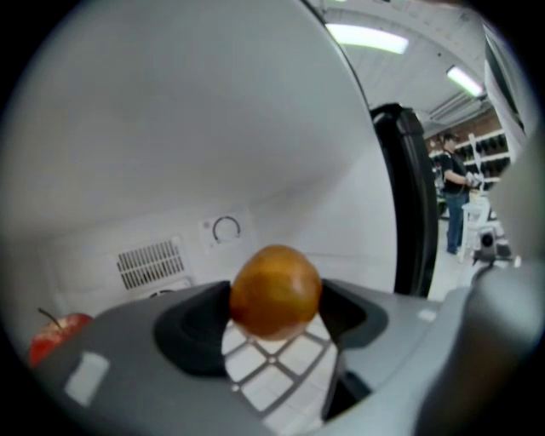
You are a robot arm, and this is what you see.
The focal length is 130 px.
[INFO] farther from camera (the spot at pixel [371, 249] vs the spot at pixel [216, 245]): The spot at pixel [216, 245].
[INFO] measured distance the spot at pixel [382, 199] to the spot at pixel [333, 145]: 6.5cm.
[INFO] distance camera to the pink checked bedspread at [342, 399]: Not in this picture.
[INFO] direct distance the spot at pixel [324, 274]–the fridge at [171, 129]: 18.2cm.
